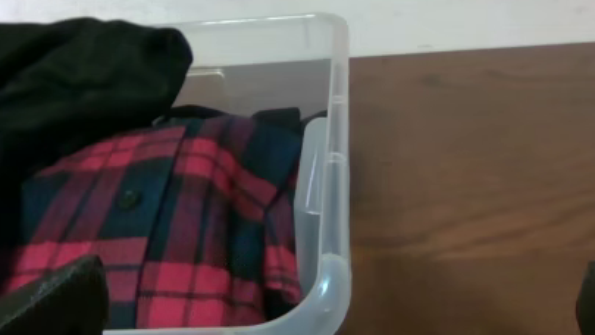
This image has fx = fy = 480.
In the pointing direction, the distance still to close between the jaws and the black garment seen at [15, 93] is 7.1 inches.
Weighing the plaid shirt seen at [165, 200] against the container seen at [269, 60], the one closer to the hand is the plaid shirt.
To grasp the black garment seen at [15, 93], the jaws have to slide left.
